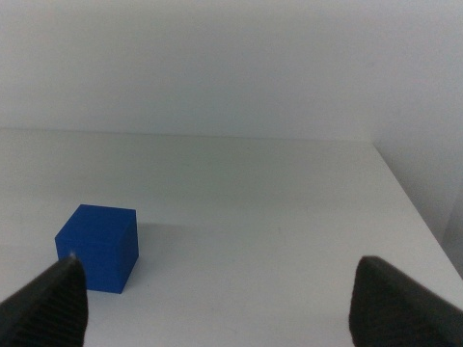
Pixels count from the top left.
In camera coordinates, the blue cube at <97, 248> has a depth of 33.7 centimeters.
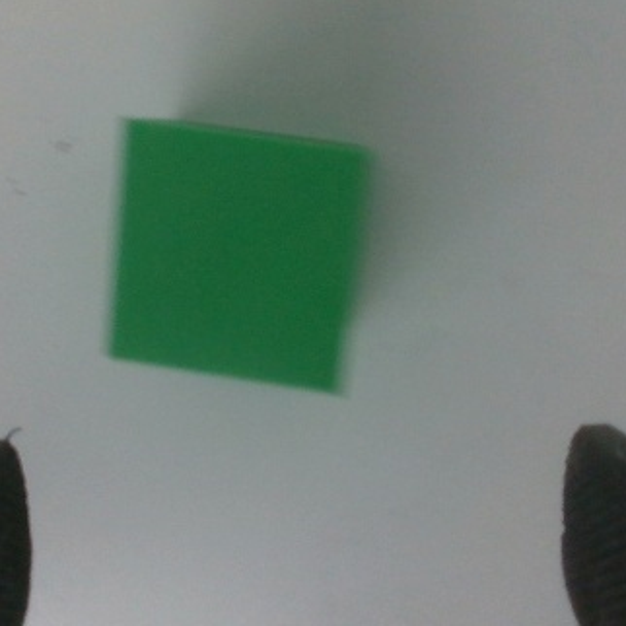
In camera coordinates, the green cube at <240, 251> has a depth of 18.4 centimeters.
